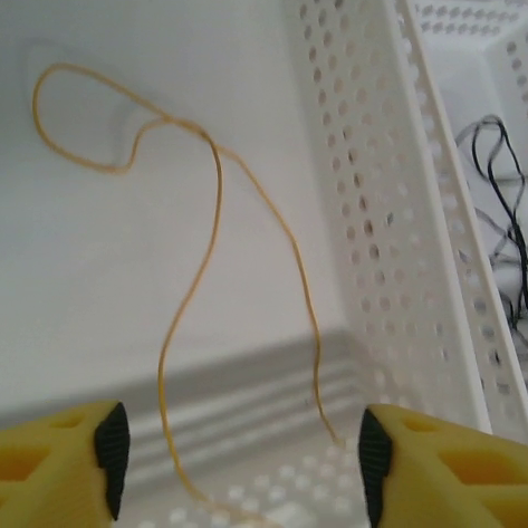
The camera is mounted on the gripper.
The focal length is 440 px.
Prompt: pointing at the white basket at 519,58: required horizontal and vertical move
I need it in centimeters. Digits only. Count right and down as positive.
Response: (23.4, -6.7)

Prompt: What advance is still needed to bring the fingertips level with the white basket at 519,58? I need it in centimeters. Digits only.
Response: 34.1

